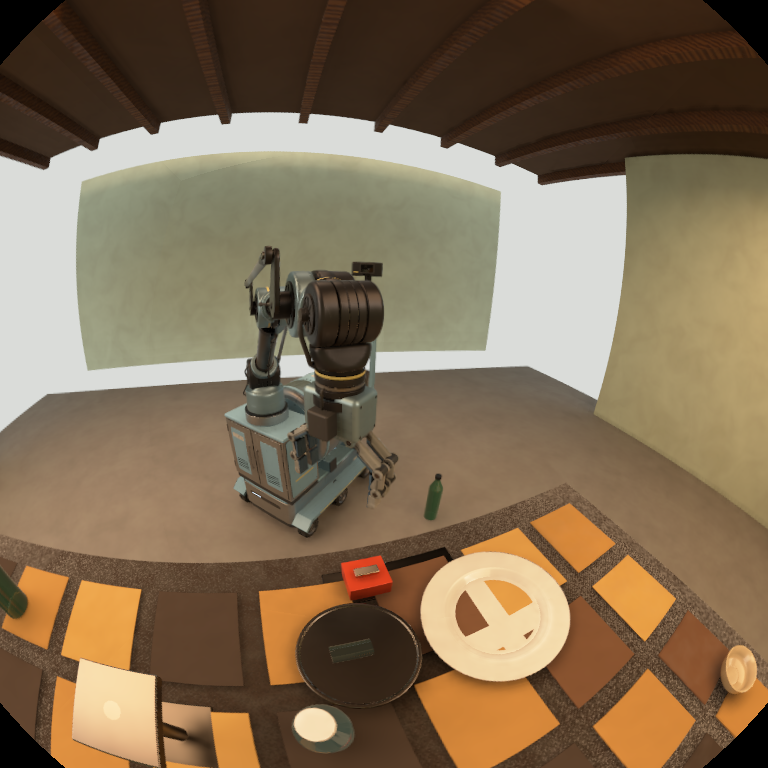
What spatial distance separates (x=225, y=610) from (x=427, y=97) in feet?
11.54

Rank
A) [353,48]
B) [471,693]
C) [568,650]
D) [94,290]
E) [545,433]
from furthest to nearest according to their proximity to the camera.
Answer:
[94,290] → [545,433] → [353,48] → [568,650] → [471,693]

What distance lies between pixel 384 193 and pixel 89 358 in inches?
212.51

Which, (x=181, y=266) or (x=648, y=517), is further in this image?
(x=181, y=266)

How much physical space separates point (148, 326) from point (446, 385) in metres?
4.33

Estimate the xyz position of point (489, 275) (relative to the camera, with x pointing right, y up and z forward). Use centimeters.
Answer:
(191.8, 197.3, 500.0)

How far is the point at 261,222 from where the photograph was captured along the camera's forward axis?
354.3 centimetres

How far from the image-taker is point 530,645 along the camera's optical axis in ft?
0.97

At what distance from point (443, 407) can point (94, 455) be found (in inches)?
128.28

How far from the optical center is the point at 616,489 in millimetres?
1698

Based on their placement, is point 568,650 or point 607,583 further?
point 607,583

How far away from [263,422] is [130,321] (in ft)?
13.30

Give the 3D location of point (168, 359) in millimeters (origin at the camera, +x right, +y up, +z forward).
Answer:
(-3255, 370, 3728)

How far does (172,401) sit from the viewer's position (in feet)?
8.57

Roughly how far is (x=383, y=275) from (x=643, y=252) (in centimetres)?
358.0

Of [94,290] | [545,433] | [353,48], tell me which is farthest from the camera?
[94,290]

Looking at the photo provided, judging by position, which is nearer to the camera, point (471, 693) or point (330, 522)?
point (471, 693)

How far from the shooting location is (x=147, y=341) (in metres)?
3.51

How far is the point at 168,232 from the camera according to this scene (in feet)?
10.16

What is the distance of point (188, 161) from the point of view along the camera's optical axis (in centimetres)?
278.8

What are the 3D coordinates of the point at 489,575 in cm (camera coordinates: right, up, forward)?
(18.9, -34.4, 44.1)

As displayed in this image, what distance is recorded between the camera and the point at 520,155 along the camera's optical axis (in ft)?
8.69

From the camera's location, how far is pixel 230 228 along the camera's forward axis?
3.42 m
